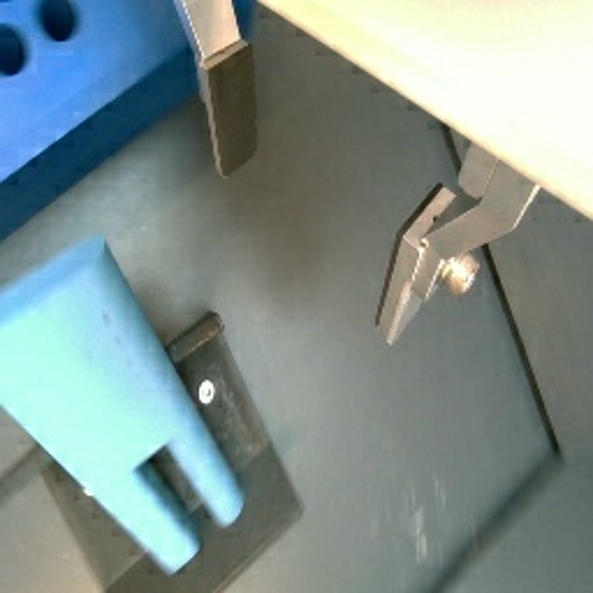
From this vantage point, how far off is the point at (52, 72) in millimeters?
171 mm
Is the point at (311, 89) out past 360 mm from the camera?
no
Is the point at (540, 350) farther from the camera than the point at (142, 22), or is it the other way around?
the point at (540, 350)
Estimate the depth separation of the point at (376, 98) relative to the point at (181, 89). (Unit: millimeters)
49 mm
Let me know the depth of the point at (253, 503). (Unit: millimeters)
221 mm
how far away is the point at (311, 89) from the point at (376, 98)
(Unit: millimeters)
51 mm
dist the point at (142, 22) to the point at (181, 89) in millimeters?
41 mm
